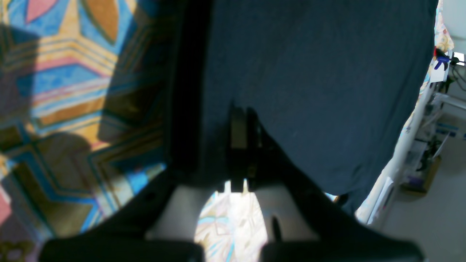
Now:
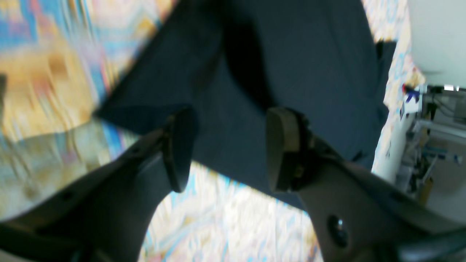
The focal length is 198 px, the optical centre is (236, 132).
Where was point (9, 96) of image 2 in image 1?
out of view
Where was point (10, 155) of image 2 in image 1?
out of view
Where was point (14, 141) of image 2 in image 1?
out of view
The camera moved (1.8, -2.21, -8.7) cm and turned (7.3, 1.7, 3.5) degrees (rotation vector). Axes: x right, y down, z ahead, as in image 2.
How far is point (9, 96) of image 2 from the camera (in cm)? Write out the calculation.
Match in image 1: out of view, so can't triangulate
Estimated depth ≈ 10.1 cm
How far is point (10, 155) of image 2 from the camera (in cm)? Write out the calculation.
Match in image 1: out of view, so can't triangulate
Estimated depth ≈ 10.5 cm
